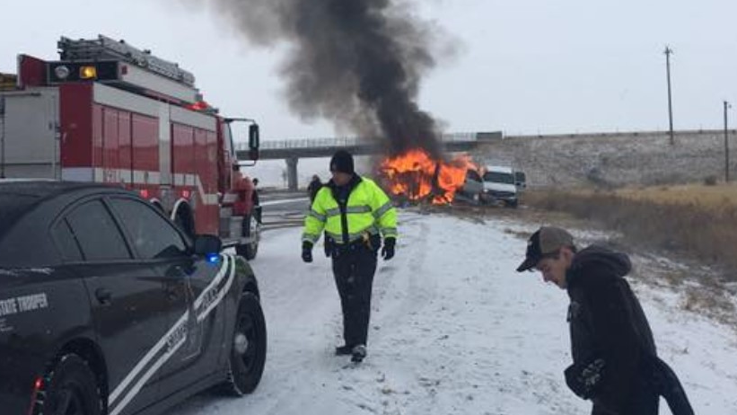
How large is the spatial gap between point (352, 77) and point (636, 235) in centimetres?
1759

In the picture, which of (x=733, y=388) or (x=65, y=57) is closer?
(x=733, y=388)

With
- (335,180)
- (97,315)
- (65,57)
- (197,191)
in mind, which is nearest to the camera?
(97,315)

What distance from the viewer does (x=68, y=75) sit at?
33.1 feet

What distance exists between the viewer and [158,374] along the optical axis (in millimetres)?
4767

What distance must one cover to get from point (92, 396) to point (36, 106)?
6770 mm

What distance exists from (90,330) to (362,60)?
112 feet

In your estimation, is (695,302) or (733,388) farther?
(695,302)

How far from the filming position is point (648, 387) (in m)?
3.24

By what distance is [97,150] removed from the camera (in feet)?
32.9

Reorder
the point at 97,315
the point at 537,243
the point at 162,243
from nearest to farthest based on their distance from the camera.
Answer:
the point at 537,243, the point at 97,315, the point at 162,243

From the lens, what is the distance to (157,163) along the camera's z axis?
11855 millimetres

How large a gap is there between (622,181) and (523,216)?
50596mm

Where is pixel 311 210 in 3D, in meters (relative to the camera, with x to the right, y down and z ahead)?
(-0.45, 0.02, 7.54)

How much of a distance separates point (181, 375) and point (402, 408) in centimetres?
153

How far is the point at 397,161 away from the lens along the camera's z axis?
39937mm

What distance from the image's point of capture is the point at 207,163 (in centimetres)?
1401

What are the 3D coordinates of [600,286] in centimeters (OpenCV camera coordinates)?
(73, 25, 320)

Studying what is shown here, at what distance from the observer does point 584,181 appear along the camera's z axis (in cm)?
7904

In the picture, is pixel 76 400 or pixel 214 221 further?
pixel 214 221

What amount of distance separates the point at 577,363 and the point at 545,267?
338mm

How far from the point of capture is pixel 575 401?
21.2 ft

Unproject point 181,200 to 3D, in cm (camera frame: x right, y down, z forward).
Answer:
(-248, -8, 1258)
